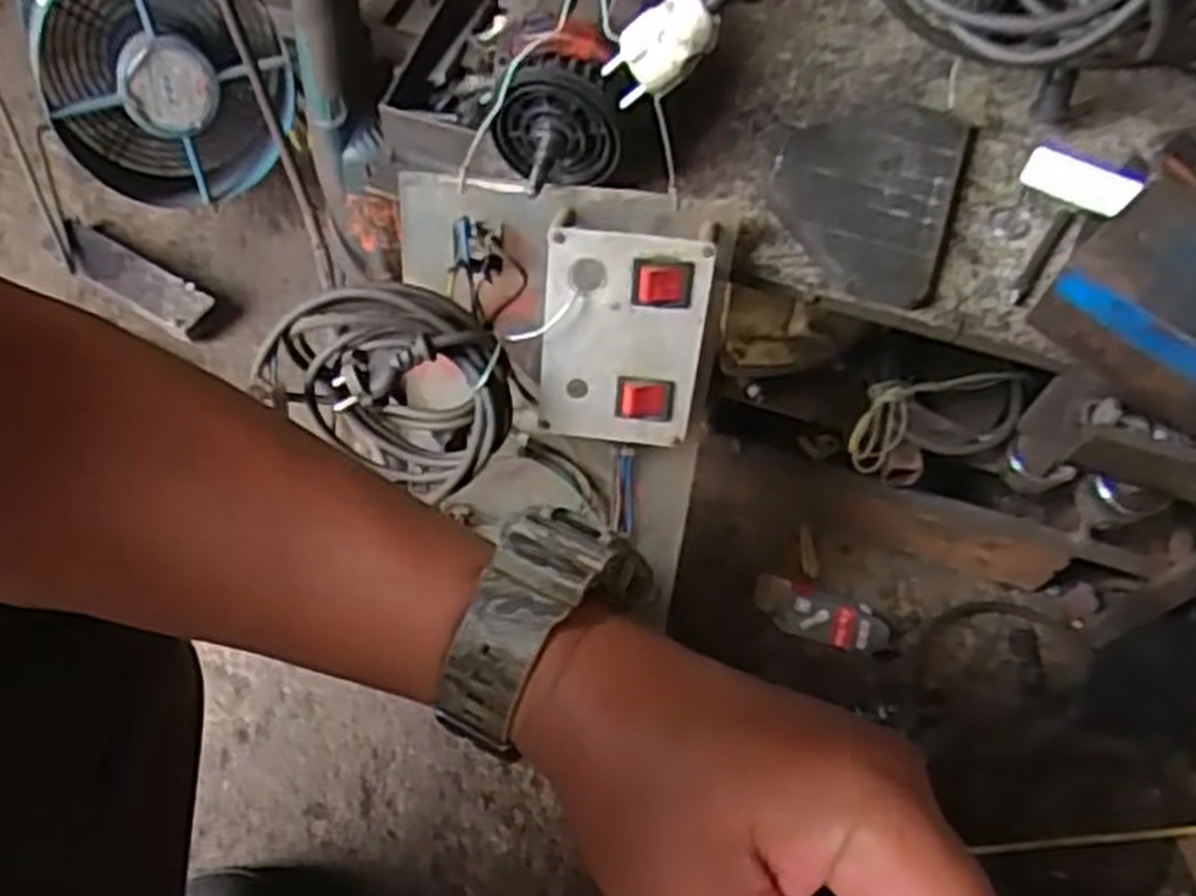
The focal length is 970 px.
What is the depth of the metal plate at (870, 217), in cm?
56.9
